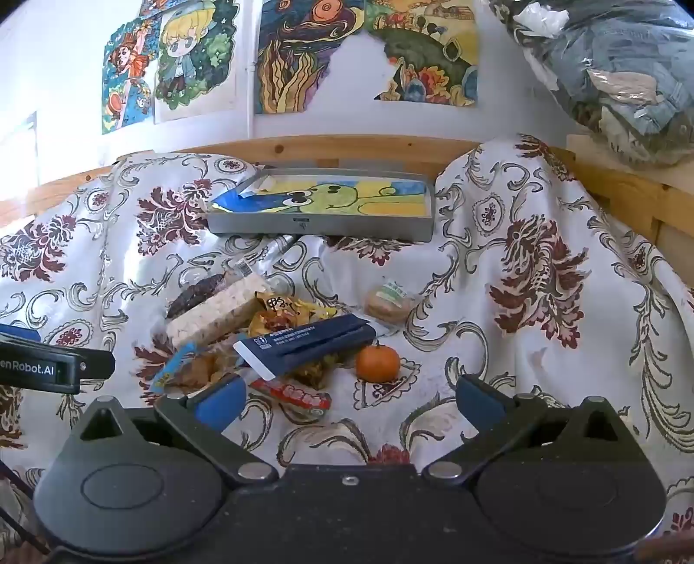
Query: Which one is deeper in the image, the surface at (519, 109) or the surface at (555, 354)?
Result: It's the surface at (519, 109).
Query: whats closer to the camera the surface at (227, 186) or the surface at (176, 280)
Result: Pretty sure it's the surface at (176, 280).
Query: depth of the surface at (382, 195)
(Unit: mm)
Result: Somewhere near 593 mm.
Query: distance from camera to the surface at (284, 197)? (Unit: mm)
Result: 596 mm.
Query: what is distance between the surface at (176, 280) and the surface at (284, 197)
(Unit: mm)
Result: Somewhere around 289 mm.
Query: Depth estimate for the surface at (303, 401), please. (Unit: mm)
Result: I'd estimate 232 mm.
